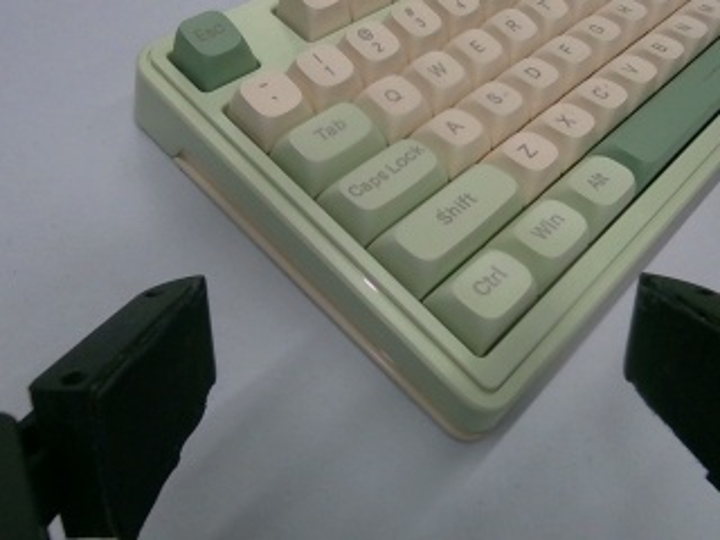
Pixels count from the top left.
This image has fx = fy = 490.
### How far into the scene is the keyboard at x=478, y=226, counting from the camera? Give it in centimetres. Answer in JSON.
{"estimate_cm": 12}

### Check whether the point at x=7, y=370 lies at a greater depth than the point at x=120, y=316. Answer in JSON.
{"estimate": true}

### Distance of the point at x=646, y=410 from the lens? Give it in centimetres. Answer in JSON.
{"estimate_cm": 12}

